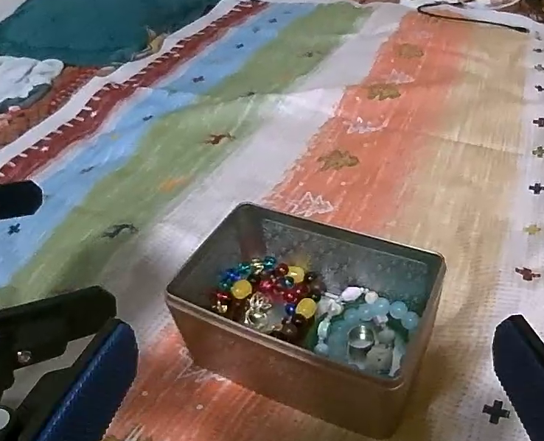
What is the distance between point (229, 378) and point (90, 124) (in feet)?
1.417

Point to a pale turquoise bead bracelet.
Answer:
(372, 322)

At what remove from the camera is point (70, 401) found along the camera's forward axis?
0.079m

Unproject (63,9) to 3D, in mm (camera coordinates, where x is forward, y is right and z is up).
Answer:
(748, -417, 402)

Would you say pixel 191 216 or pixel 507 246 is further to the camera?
pixel 191 216

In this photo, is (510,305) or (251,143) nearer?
(510,305)

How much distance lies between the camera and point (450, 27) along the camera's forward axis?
64.1cm

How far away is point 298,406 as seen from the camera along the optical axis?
0.821 feet

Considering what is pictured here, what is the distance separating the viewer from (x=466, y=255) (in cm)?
32.2

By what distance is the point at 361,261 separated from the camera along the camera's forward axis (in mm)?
283

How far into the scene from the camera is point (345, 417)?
23.0cm

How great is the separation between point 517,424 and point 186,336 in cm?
20.4

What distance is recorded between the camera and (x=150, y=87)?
2.080ft

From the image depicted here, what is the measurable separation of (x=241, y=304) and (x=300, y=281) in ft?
0.146

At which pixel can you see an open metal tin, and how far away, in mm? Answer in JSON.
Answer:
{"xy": [295, 388], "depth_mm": 237}

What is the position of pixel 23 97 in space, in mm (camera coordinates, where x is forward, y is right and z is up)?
(651, -416, 196)

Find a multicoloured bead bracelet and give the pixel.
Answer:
[262,285]

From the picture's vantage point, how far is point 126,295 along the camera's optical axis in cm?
33.2

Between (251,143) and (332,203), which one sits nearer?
(332,203)

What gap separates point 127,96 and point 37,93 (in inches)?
7.68
